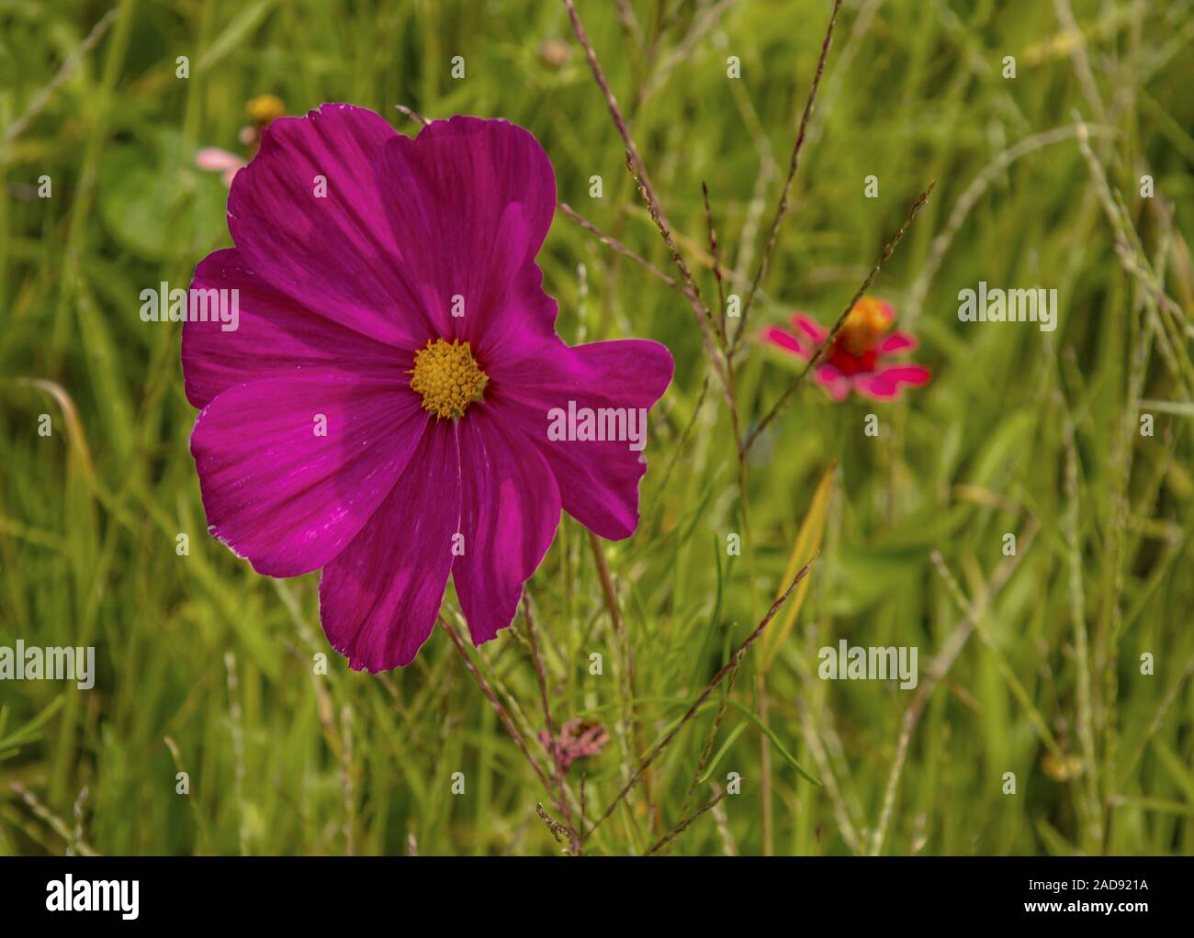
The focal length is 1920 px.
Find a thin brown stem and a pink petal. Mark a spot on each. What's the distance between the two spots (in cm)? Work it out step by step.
Thin brown stem: pixel (700, 698), depth: about 26.4 cm
Pink petal: pixel (398, 561), depth: about 26.6 cm
Difference in the image plane: about 4.6 cm
Depth difference = 26.6 - 26.4 = 0.2 cm
Straight-line distance = sqrt(difference in the image plane^2 + depth difference^2) = sqrt(4.6^2 + 0.2^2) = 4.6 cm
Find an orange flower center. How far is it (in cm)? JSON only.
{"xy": [446, 377], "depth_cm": 26.8}
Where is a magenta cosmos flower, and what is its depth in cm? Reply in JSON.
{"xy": [402, 376], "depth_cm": 27.5}
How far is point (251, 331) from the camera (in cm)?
27.1
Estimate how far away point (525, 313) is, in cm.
25.9
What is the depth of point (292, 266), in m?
0.270
